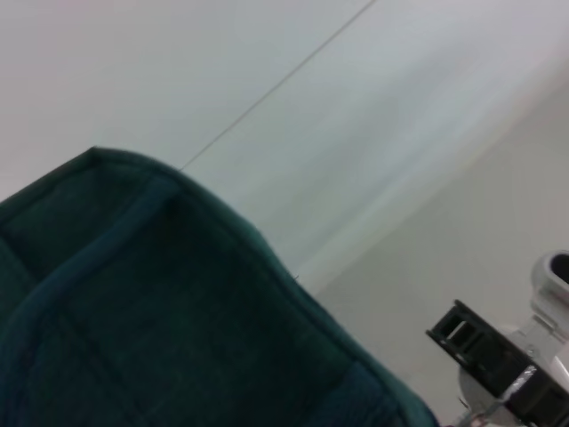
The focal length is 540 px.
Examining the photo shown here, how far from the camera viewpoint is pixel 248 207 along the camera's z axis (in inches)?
31.77

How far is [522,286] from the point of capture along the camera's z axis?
1.561 metres

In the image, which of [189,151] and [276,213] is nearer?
[189,151]

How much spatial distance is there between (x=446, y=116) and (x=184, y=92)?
719 millimetres

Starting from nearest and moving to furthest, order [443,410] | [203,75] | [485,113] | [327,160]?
[203,75]
[327,160]
[485,113]
[443,410]

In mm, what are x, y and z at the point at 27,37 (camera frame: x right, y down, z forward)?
(-171, -121, 371)

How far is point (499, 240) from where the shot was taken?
1587 mm

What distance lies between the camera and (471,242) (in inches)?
62.84

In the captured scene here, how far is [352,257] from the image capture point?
1.546 metres

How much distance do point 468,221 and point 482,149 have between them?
0.690 feet

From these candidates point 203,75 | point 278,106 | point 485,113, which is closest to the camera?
point 203,75

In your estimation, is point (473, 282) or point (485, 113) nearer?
point (485, 113)

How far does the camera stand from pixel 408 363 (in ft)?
5.150

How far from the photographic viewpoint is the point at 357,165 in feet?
3.197

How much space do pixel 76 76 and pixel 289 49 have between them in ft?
0.768

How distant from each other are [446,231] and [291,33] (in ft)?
3.883

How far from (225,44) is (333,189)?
51.8cm

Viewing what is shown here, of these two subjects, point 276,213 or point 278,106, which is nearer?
point 278,106

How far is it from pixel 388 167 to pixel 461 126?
251 mm

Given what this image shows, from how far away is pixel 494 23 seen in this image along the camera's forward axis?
34.40 inches

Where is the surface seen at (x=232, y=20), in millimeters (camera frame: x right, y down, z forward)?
(-41, -174, 484)

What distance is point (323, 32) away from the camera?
0.589 m

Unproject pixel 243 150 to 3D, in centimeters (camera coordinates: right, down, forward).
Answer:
(-4.4, -8.1, 67.0)
